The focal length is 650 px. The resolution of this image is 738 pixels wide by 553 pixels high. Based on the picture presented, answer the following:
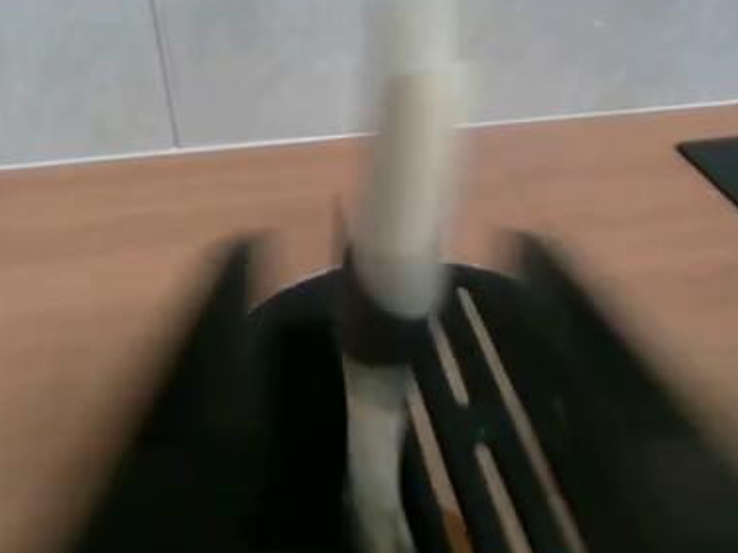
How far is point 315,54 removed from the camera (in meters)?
0.609

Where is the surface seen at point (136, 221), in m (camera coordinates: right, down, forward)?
(-0.201, -0.048, 0.548)

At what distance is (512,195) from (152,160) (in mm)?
342

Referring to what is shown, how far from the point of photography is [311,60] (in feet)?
2.014

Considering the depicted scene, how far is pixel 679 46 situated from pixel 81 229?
602 millimetres

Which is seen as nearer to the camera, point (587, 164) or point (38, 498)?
point (38, 498)

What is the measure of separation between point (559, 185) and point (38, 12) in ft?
1.527

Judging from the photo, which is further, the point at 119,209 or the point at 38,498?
the point at 119,209

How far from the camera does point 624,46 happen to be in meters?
0.650

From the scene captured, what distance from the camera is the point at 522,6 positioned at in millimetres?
604

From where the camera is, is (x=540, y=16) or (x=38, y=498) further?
(x=540, y=16)

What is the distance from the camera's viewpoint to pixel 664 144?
0.604 meters

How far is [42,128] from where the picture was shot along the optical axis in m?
0.602

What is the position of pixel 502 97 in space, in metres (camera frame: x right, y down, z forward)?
(0.137, -0.185, 0.671)

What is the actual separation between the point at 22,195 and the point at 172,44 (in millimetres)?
191

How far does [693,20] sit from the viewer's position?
64.5cm

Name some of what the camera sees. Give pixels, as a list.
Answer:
- white-handled utensil [408,134]

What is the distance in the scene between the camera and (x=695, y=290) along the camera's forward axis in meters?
0.457
